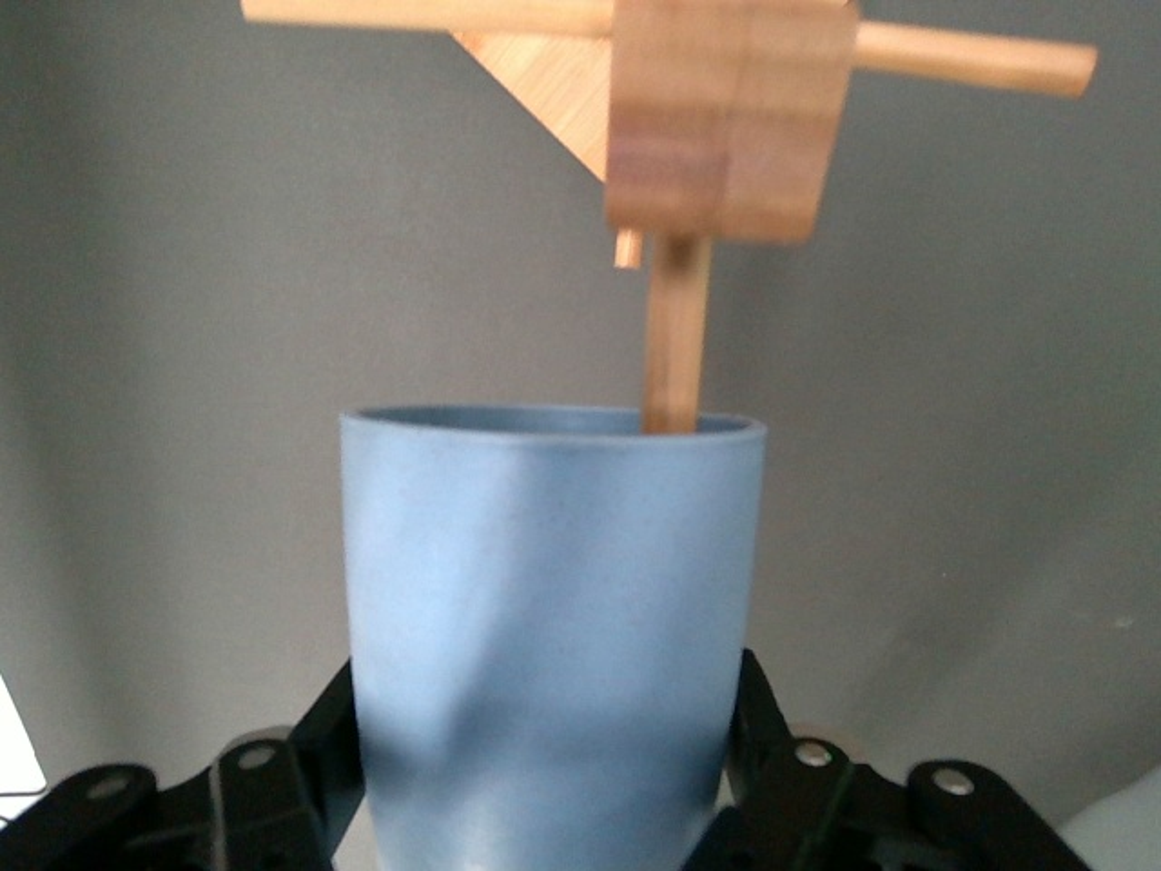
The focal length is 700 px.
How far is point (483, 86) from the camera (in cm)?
39.1
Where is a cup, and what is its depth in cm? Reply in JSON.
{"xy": [550, 561], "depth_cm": 9.8}
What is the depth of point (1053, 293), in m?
0.441
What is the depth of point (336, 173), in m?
0.423
